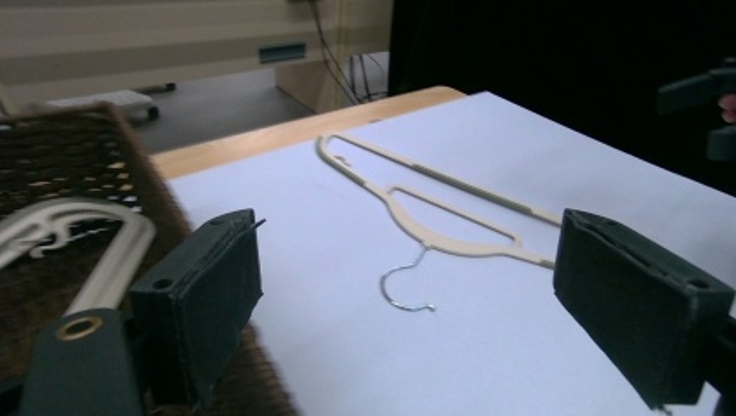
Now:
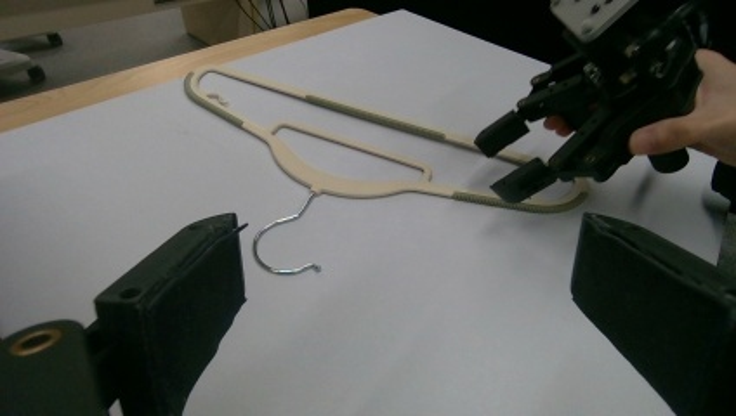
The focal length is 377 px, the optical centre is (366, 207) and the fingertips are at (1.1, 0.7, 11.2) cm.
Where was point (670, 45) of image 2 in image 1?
out of view
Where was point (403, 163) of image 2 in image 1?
[497, 230]
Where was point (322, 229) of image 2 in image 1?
[433, 278]
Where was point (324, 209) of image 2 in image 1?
[434, 261]
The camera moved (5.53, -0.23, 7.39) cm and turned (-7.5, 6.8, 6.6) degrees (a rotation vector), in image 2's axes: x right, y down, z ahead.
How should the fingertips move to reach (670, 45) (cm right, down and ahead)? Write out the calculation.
In image 1: out of view, so can't triangulate
Depth ≈ 20.7 cm
Right of the camera ≈ 16.9 cm
Down from the camera ≈ -9.0 cm
Offset = (right, down, depth) − fingertips = (16.9, -9.0, 20.7) − (1.1, 0.7, 11.2) = (15.8, -9.7, 9.5) cm
Would the fingertips close on that exact spot? no
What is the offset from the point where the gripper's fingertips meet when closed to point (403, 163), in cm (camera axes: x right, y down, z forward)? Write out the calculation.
In image 1: (497, 230)
Lens distortion: small
With the camera's turn undone = (497, 230) rotated by (7.5, -6.8, -6.6) degrees = (448, 168)
Parallax in x = 448 − 403 = 45 px
Pixels from centre = 448 − 366 = 82 px
Depth = (focal length × move right − pixels from centre × move ahead) / parallax = (377 × 5.53 − 82 × 7.39) / 45 = (2084.81 − 605.98) / 45 = 1478.83 / 45 = 32.9 cm
Right of the camera = (x − centre x) × depth / focal length = (403 − 366) × 32.9 / 377 = 3.2 cm
Down from the camera = (y − centre y) × depth / focal length = (163 − 207) × 32.9 / 377 = -3.8 cm
Offset = (right, down, depth) − fingertips = (3.2, -3.8, 32.9) − (1.1, 0.7, 11.2) = (2.1, -4.5, 21.7) cm
Would the fingertips close on that exact spot? no
